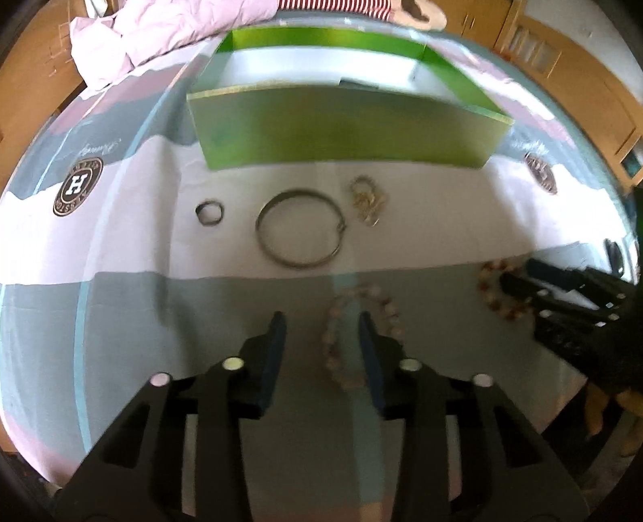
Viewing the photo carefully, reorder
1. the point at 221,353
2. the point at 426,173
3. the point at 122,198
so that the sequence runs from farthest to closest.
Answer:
1. the point at 426,173
2. the point at 122,198
3. the point at 221,353

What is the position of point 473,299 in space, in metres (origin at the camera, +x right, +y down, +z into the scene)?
(0.111, 0.029, 0.155)

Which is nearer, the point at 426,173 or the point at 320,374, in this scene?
the point at 320,374

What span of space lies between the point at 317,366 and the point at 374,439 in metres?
0.057

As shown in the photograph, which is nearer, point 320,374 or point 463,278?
point 320,374

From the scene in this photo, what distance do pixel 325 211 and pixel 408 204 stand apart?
2.66 inches

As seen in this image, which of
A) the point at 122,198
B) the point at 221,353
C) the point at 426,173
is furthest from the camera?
the point at 426,173

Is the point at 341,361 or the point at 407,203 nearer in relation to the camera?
the point at 341,361

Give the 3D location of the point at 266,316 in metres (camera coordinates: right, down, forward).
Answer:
(-0.031, 0.032, 0.138)

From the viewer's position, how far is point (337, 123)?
0.157 m

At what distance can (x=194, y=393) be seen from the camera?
0.215ft

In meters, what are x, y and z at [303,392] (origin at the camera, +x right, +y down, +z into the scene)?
(-0.009, 0.072, 0.122)

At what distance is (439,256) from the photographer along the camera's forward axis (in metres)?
0.166

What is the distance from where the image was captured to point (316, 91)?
130 millimetres

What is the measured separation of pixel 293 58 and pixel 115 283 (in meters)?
0.326

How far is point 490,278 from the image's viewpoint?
6.45 inches

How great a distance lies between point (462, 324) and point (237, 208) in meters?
0.177

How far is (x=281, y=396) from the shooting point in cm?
11.9

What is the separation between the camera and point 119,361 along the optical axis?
0.353 ft

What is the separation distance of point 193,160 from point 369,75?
27.2cm

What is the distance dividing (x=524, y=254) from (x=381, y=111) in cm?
18.3

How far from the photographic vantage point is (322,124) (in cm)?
15.6

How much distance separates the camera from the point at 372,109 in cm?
14.7
